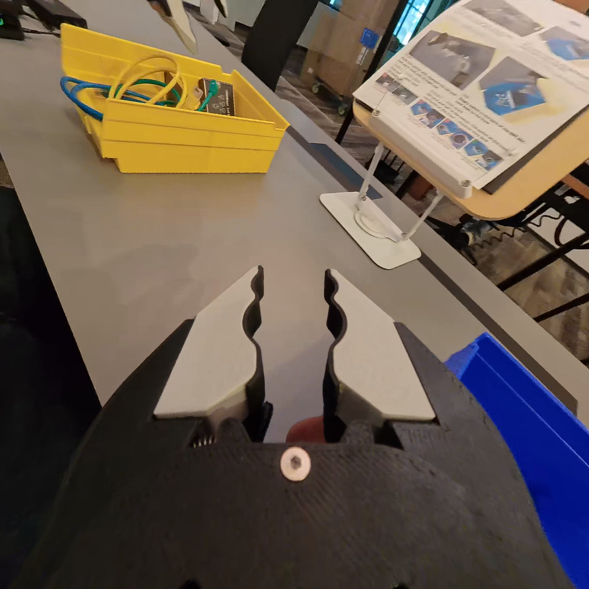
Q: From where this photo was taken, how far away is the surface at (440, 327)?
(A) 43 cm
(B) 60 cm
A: (A)
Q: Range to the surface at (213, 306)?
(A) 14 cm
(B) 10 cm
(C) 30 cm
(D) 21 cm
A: (B)
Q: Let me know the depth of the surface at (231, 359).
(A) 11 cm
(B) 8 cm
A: (B)
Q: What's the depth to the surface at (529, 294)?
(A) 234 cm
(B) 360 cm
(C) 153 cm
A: (A)
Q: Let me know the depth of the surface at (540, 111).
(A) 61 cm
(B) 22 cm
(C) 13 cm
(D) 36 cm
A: (D)
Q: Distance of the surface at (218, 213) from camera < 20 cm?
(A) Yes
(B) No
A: (B)
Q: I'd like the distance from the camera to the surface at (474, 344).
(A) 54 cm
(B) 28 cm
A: (B)
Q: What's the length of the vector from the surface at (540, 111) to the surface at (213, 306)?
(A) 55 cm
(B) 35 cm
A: (A)
